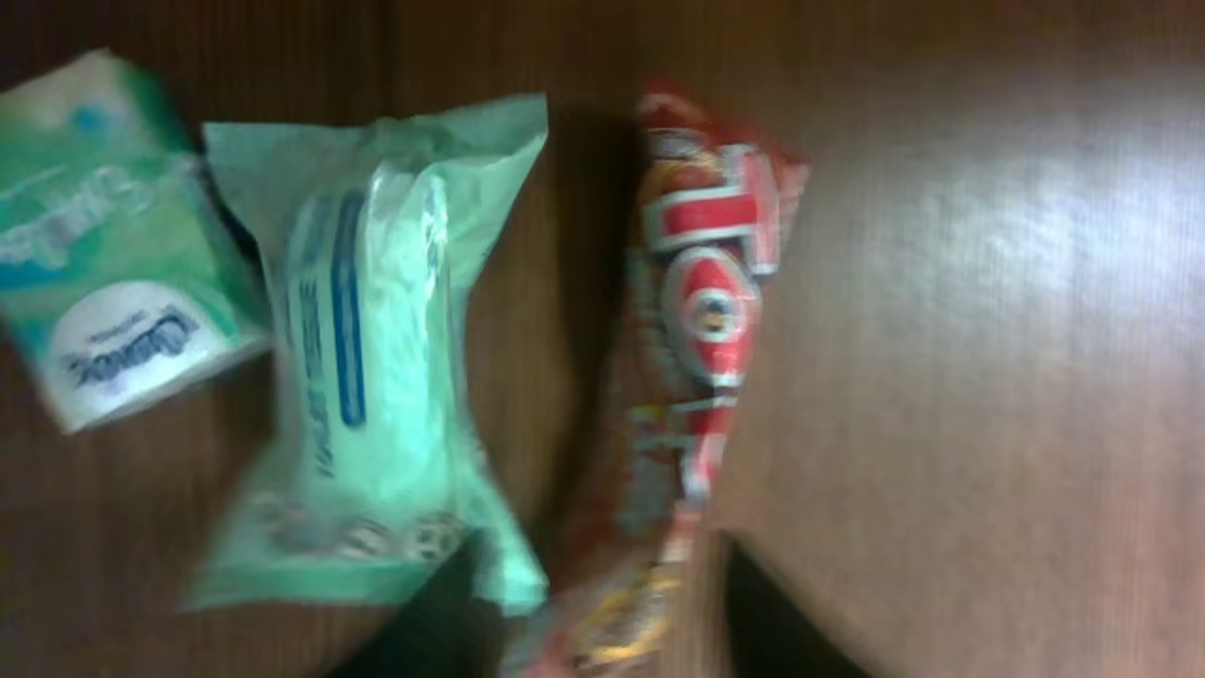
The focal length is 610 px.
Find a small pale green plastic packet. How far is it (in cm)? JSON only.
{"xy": [369, 204], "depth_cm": 12.1}
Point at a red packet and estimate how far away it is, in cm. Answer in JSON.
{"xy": [722, 187], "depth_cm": 13.6}
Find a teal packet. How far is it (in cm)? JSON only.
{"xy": [132, 304], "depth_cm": 13.6}
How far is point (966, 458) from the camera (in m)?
0.193
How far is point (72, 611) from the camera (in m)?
0.177
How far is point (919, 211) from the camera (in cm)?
18.6
